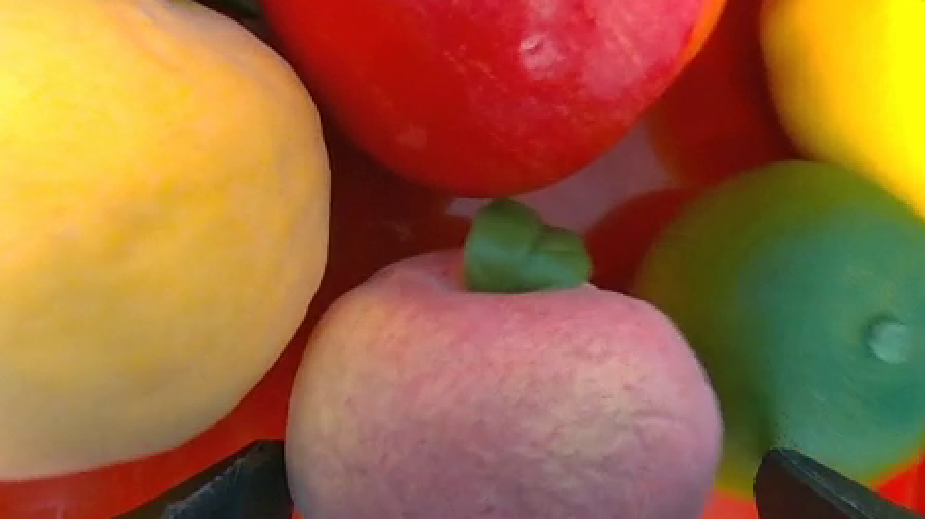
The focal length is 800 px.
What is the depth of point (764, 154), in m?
0.202
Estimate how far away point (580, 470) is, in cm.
11.3
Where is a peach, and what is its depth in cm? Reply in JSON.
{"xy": [503, 456], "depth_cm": 11.2}
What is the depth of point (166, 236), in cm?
9.7
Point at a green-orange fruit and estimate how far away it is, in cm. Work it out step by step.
Location: (819, 303)
Edge pixels: (751, 173), (886, 477)
Apparent size = √((886 − 751)² + (477 − 173)²) = 333 px
Actual size ≈ 6.8 cm
Distance from the camera = focal length × actual size / apparent size = 800 × 6.8 / 333 = 16.3 cm
